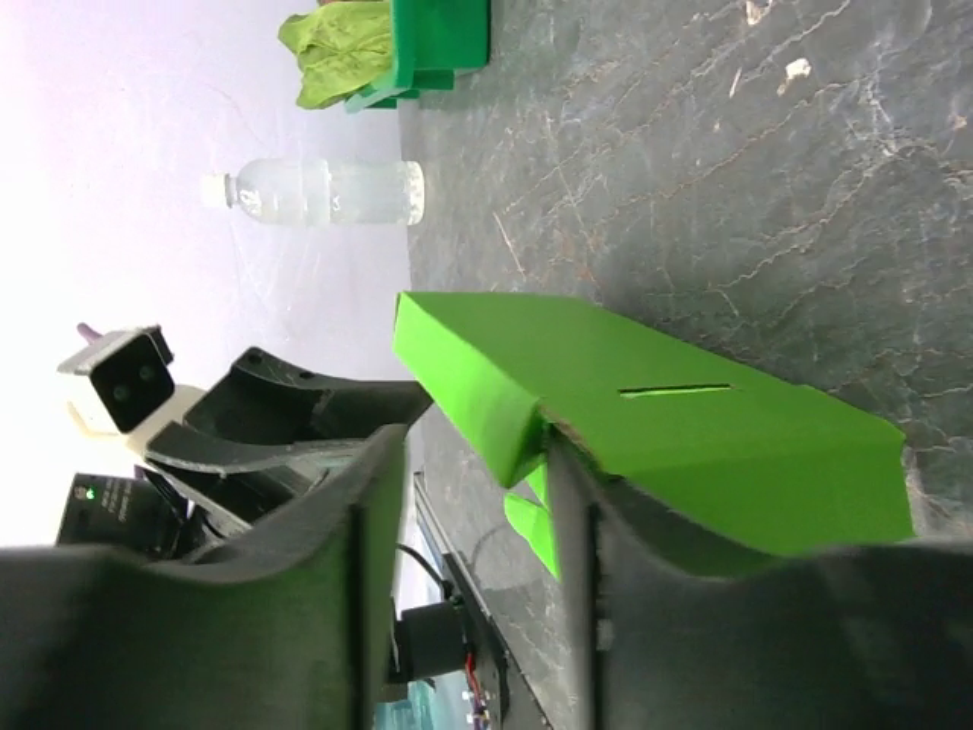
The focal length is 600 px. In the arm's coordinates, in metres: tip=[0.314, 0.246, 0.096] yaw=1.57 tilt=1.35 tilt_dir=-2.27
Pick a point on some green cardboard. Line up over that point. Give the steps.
Green cardboard: at (788, 472)
Where the gripper would land: (483, 437)
Offset right in the image ~ 0.047 m
Offset up in the image ~ 0.003 m
Image right, in the arm's axes = (cos(yaw), sin(yaw)) = (cos(1.57), sin(1.57)) = (0.001, 1.000)
Image up, in the arm's axes = (-sin(yaw), cos(yaw)) = (-1.000, 0.001)
Move = offset right * image right + offset up * image up = 0.047 * (0.001, 1.000) + 0.003 * (-1.000, 0.001) = (-0.003, 0.047) m
Goal = tip + move = (0.314, 0.246) + (-0.003, 0.047) = (0.311, 0.293) m
Distance to move = sqrt((-0.003)**2 + 0.047**2) = 0.047 m
Lined up already (within 0.02 m)? 0.047 >= 0.02, so no
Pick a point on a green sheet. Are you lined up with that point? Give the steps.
Green sheet: at (339, 41)
Where the gripper would land: (483, 437)
Offset right in the image ~ -0.340 m
Offset up in the image ~ 0.192 m
Image right, in the arm's axes = (cos(yaw), sin(yaw)) = (cos(1.57), sin(1.57)) = (0.001, 1.000)
Image up, in the arm's axes = (-sin(yaw), cos(yaw)) = (-1.000, 0.001)
Move = offset right * image right + offset up * image up = -0.340 * (0.001, 1.000) + 0.192 * (-1.000, 0.001) = (-0.192, -0.340) m
Goal = tip + move = (0.314, 0.246) + (-0.192, -0.340) = (0.122, -0.094) m
Distance to move = sqrt((-0.192)**2 + (-0.340)**2) = 0.390 m
Lined up (within 0.02 m)? 0.390 >= 0.02, so no
